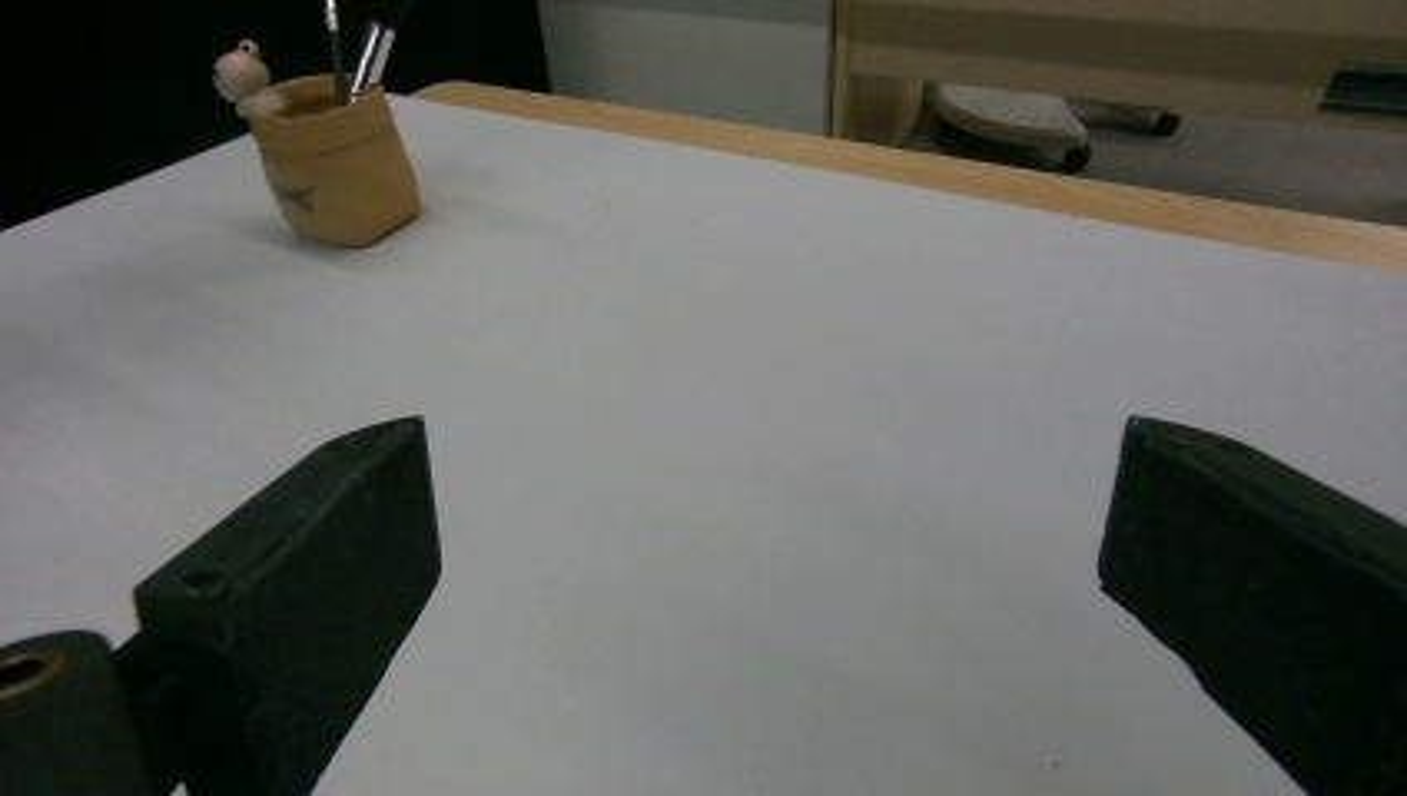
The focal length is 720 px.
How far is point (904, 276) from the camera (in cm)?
35.9
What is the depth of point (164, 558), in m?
0.26
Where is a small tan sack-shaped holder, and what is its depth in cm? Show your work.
Position in the image: (340, 174)
Edge pixels: (304, 79), (365, 243)
Apparent size = √((365 − 304)² + (243 − 79)²) = 175 px
True size ≈ 10.2 cm
Depth = focal length × true size / apparent size = 720 × 10.2 / 175 = 42.0 cm
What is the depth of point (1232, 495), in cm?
7.2
